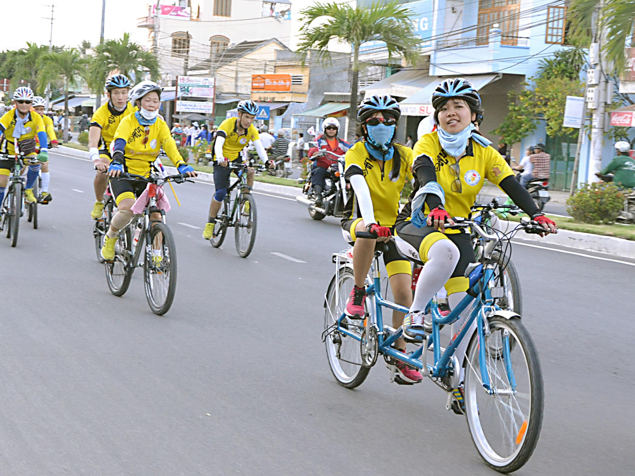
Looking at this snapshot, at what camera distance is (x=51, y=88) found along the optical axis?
63194 mm

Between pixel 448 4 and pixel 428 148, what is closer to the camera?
pixel 428 148

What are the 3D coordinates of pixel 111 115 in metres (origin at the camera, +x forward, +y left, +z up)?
(10.31, 2.40, 1.43)

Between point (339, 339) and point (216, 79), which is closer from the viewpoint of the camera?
point (339, 339)

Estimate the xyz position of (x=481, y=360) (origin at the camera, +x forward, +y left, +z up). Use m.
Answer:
(4.18, -0.77, -0.58)

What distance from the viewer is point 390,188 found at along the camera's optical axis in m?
5.37

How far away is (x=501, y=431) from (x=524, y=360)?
440 mm

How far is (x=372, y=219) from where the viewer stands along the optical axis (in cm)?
491

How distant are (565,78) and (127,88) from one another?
22691 mm

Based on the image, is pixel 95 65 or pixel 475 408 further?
pixel 95 65

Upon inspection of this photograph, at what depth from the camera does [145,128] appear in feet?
27.4

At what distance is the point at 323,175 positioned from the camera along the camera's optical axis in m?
16.2

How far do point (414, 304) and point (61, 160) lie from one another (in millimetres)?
30251

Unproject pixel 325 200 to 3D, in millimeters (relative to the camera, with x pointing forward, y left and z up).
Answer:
(16173, -144, 690)

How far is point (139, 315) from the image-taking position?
7.57 metres

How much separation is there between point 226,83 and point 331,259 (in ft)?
182

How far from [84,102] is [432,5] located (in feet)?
167

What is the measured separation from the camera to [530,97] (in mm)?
30578

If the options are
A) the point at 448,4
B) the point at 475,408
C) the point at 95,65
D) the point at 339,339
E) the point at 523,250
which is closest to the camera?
the point at 475,408

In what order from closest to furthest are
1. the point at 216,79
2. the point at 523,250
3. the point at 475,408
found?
1. the point at 475,408
2. the point at 523,250
3. the point at 216,79

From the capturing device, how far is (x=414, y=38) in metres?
27.7

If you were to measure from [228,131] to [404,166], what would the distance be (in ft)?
21.2

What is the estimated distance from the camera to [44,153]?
11.9 meters
